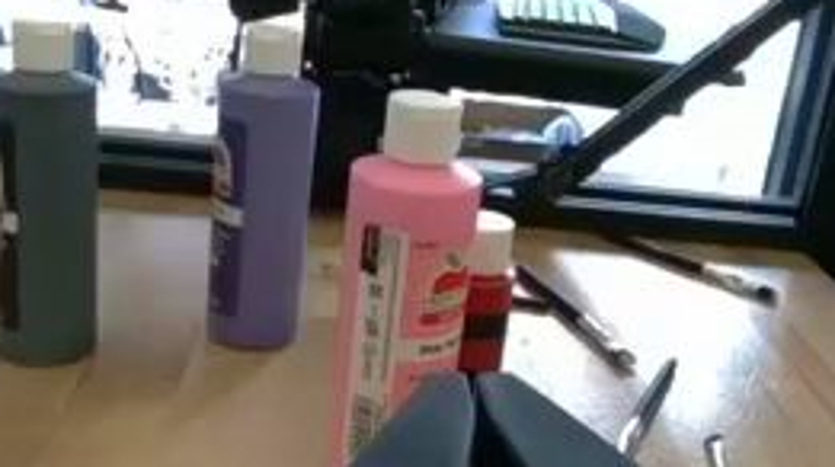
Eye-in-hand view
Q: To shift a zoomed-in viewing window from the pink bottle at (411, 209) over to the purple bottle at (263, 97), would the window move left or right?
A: Left.
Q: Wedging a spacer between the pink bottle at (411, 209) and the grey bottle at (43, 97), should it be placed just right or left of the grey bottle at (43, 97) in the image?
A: Right.
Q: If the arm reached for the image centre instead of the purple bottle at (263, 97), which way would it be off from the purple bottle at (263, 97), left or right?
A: Right.
